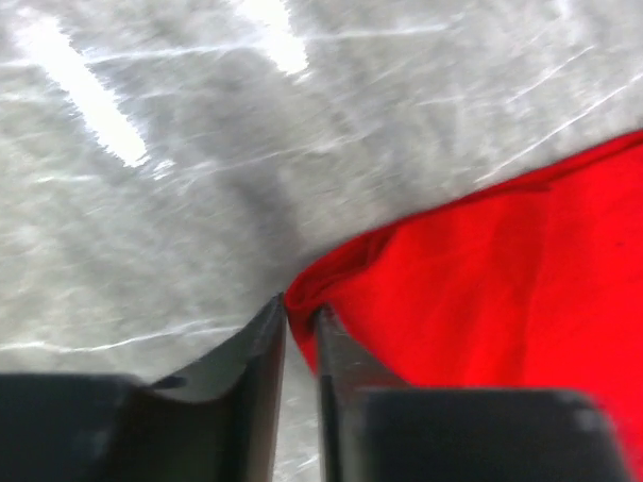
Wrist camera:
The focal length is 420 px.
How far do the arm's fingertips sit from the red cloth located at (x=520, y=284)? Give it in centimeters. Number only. 11.1
